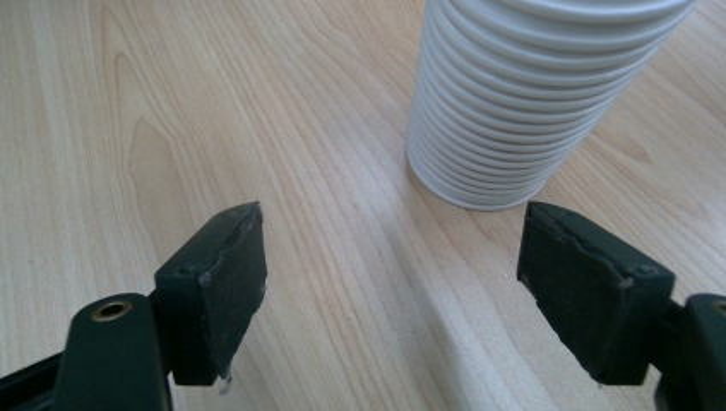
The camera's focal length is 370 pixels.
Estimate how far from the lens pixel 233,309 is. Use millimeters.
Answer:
Looks like 78 millimeters.
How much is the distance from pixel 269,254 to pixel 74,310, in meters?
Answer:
Around 0.086 meters.
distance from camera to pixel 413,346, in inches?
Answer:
I'd say 5.9 inches.
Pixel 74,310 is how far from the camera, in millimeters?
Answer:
Depth: 159 millimeters.
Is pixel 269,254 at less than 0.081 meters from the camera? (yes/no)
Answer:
no
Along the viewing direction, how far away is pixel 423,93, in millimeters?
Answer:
The camera is 144 millimeters from pixel 423,93.
